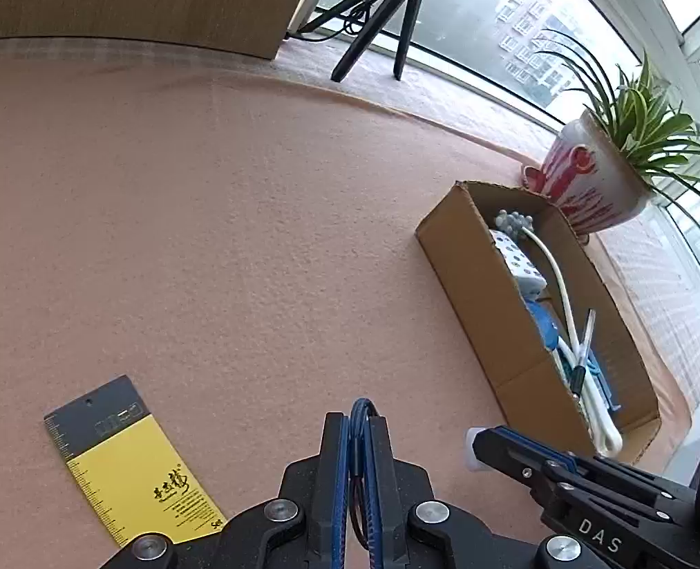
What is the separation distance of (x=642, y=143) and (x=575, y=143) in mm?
95

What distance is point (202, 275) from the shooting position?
0.788ft

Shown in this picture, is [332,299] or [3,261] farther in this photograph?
[332,299]

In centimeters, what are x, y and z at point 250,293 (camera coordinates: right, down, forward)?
(-6.0, 0.5, 25.1)

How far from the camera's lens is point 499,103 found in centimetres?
78.6

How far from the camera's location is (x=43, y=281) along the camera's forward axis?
0.610ft

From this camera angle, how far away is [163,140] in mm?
282

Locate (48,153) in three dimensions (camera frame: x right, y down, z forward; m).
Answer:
(-0.204, -0.093, 0.226)

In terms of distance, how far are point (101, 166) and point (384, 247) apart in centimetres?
22.1

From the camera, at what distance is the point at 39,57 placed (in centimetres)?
26.4

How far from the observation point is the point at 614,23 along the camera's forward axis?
0.64m

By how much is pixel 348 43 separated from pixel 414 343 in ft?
1.61

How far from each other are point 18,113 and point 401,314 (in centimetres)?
33.2

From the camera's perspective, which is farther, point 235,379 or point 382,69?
point 382,69

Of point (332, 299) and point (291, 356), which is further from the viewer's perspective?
point (332, 299)

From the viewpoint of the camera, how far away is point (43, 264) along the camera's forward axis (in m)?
0.19

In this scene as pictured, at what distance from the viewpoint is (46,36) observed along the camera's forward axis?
11.11 inches

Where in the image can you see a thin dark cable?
(361, 406)
